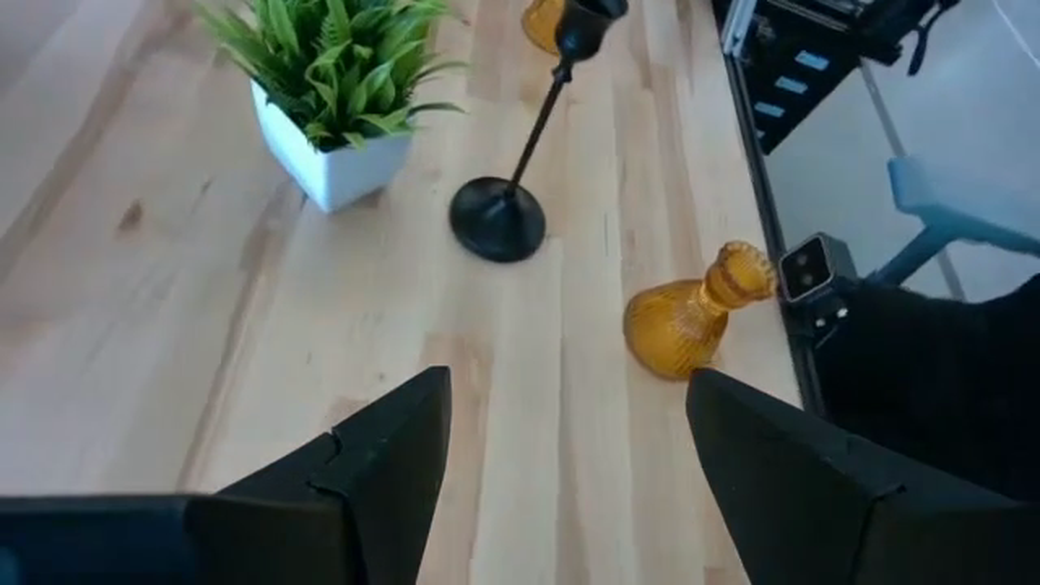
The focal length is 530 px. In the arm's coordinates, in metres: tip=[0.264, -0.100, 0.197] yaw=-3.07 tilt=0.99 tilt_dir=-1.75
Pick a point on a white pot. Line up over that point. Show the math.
White pot: at (333, 163)
Where the gripper would land: (406, 542)
Error right in the picture ≈ -0.074 m
Error up in the picture ≈ 0.172 m
Picture right, in the arm's axes = (cos(yaw), sin(yaw)) = (cos(-3.07), sin(-3.07)) = (-0.997, -0.072)
Picture up, in the arm's axes = (-sin(yaw), cos(yaw)) = (0.072, -0.997)
Move = error right × picture right + error up × picture up = -0.074 × (-0.997, -0.072) + 0.172 × (0.072, -0.997) = (0.086, -0.166) m
New position = tip + move = (0.264, -0.100) + (0.086, -0.166) = (0.350, -0.266) m
Distance to move = √(0.086² + (-0.166)²) = 0.187 m
Already lined up (within 0.02 m)? 0.187 ≥ 0.02, so no
